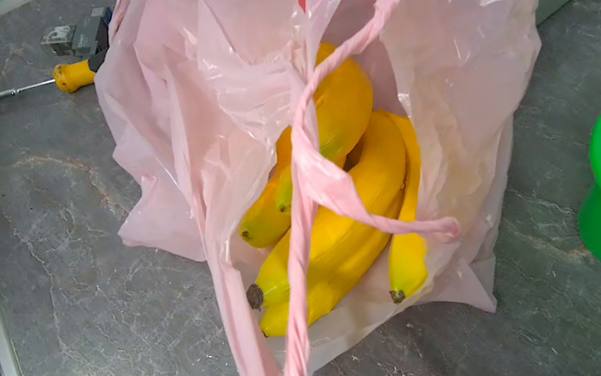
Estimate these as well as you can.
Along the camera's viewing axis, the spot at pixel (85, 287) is 334 mm out.
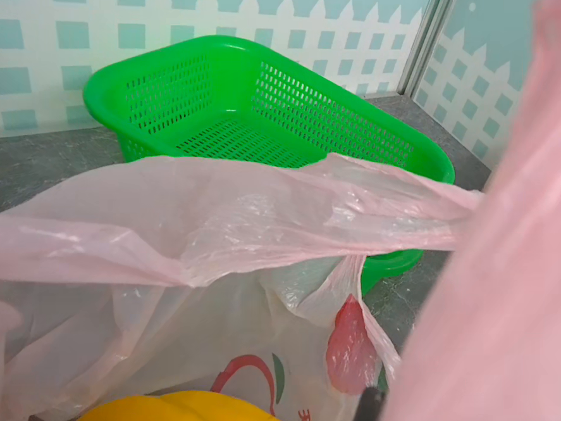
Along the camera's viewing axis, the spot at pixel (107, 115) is 449 mm out.
